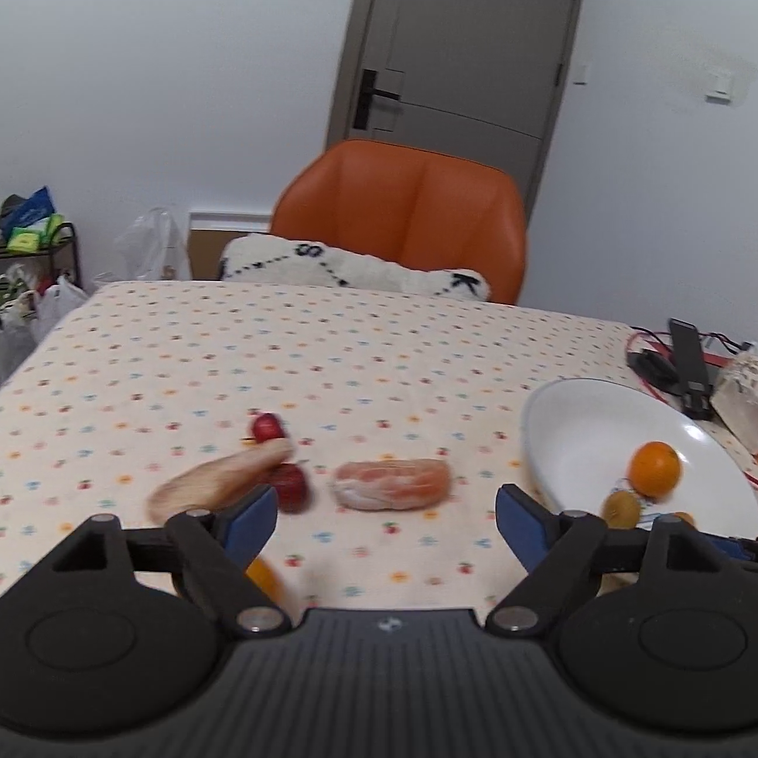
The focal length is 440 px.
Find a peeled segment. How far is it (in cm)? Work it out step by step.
Pixel: (391, 484)
Endpoints: (331, 487), (451, 483)
Size in the image = √((451 - 331)² + (487 - 483)²) = 120 px
Actual size ≈ 6.8 cm
Distance from the camera = focal length × actual size / size in the image = 440 × 6.8 / 120 = 24.9 cm
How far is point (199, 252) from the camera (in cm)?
146.9
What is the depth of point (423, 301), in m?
0.496
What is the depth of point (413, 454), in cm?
28.0
